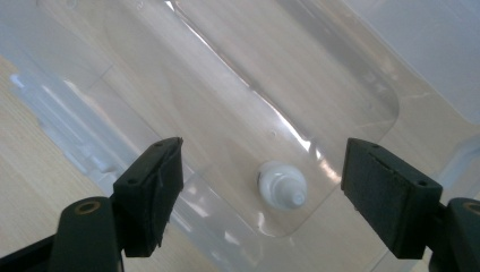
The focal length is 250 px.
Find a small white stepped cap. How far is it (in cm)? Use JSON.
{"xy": [282, 184], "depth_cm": 19.5}
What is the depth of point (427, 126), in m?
0.220
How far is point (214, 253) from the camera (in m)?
0.209
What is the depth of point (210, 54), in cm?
21.6
